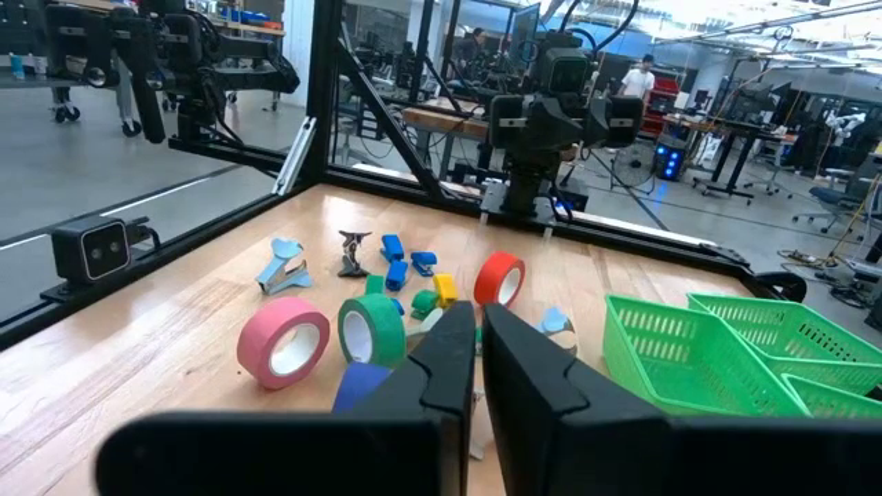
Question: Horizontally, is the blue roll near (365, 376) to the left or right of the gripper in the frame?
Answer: Left

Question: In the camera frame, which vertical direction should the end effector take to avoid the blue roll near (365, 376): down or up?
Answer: Up

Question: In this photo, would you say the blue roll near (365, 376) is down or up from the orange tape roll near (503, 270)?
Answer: Down

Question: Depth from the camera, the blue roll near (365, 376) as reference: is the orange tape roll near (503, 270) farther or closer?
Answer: Farther

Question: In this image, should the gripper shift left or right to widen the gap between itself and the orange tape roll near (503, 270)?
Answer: Left

